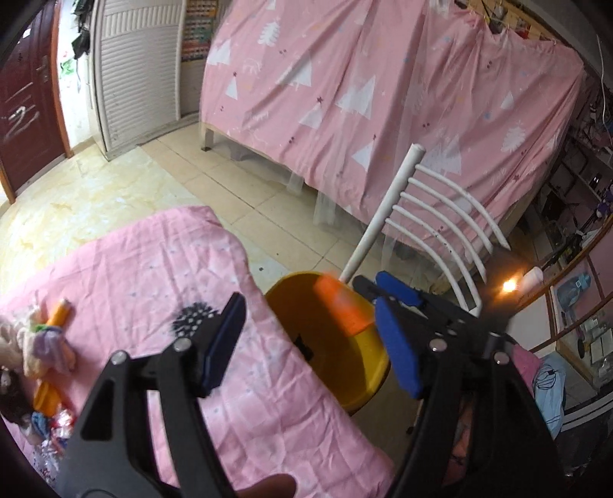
1. What is the distance between the surface at (267, 236) and the pink cloth at (160, 268), measured point to point? Tell me briefly.
About 105.2 centimetres, straight-line.
2. Tell me how far into the scene the pink cloth at (160, 268) sits, measured from the camera. Tell me briefly.
Estimated at 22.8 centimetres.
3. What is the distance between the camera and the surface at (111, 192)? Tell me briefly.
The depth is 116.5 centimetres.
